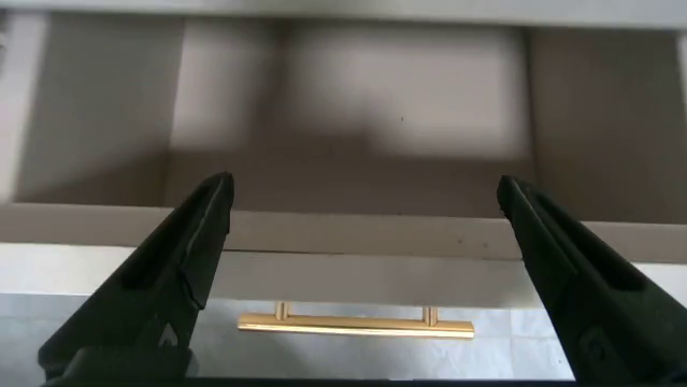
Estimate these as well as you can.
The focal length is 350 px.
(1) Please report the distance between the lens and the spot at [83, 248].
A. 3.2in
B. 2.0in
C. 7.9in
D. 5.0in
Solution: D
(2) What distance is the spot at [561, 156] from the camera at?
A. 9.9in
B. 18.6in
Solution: A
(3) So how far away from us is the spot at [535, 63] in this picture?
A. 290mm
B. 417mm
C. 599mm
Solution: A
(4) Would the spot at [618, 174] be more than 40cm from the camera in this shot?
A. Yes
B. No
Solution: B
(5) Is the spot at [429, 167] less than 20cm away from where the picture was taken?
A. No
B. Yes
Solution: A
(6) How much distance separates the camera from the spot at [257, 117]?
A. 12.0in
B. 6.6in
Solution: A
